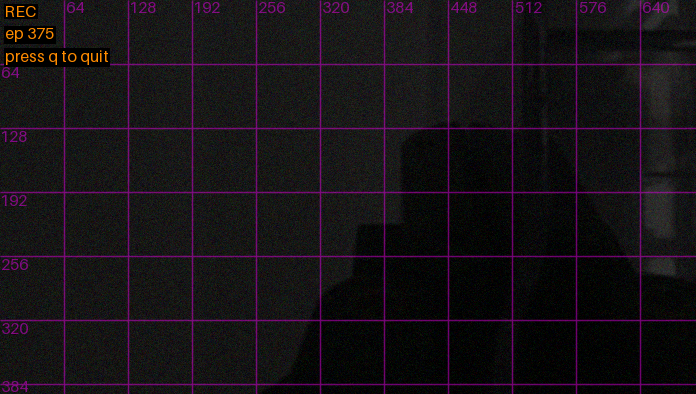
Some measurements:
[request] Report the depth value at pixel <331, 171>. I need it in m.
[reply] 0.166 m.
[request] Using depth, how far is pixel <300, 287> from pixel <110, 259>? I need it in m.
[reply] 0.042 m.
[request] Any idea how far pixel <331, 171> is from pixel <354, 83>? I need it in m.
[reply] 0.021 m.
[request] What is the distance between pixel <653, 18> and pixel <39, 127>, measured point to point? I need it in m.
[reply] 0.143 m.
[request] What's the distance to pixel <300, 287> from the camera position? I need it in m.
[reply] 0.165 m.
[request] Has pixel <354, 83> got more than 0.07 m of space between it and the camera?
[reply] Yes.
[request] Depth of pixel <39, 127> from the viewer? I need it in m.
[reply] 0.169 m.
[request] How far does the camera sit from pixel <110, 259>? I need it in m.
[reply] 0.167 m.
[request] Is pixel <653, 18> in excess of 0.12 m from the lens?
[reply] Yes.
